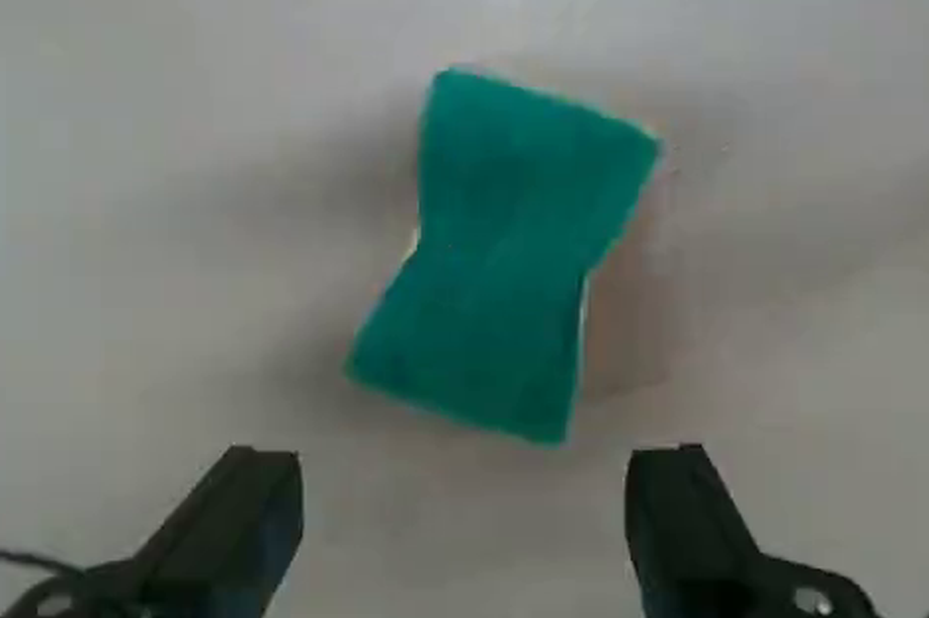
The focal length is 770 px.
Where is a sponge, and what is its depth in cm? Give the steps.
Location: (532, 178)
Edge pixels: (448, 415), (552, 96)
Span in pixels = sqrt((552 - 448)**2 + (415 - 96)**2) = 336 px
Physical span ~ 10.2 cm
Distance = focal length * physical span / span in pixels = 770 * 10.2 / 336 = 23.4 cm
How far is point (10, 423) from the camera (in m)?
0.270
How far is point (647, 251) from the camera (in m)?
0.259
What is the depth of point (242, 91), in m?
0.248
